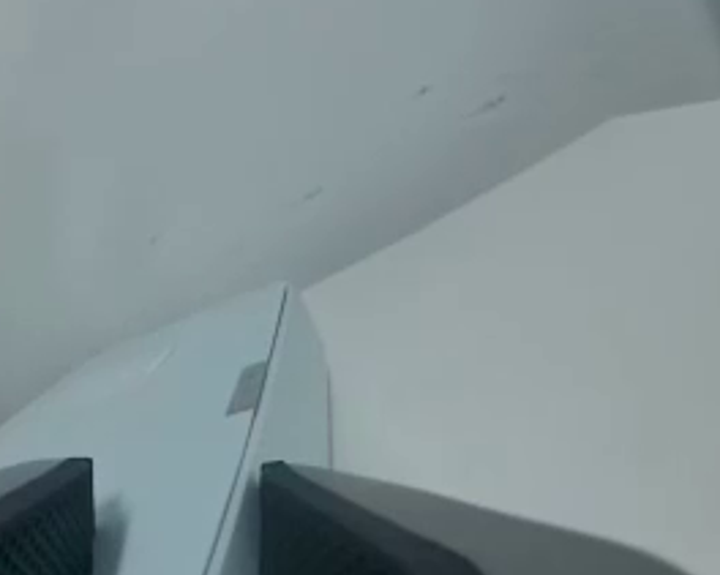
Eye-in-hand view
- What distance separates the surface at (525,216) from the surface at (505,262)?
- Approx. 9.2 centimetres
- Is the surface at (137,96) more remote from the camera than the surface at (505,262)? Answer yes or no.
- Yes
- Next, the distance between the surface at (186,232) and the surface at (508,235).
- Approx. 50.1 centimetres
- Which is farther away in this picture, the surface at (525,216) or the surface at (293,241)?
- The surface at (293,241)
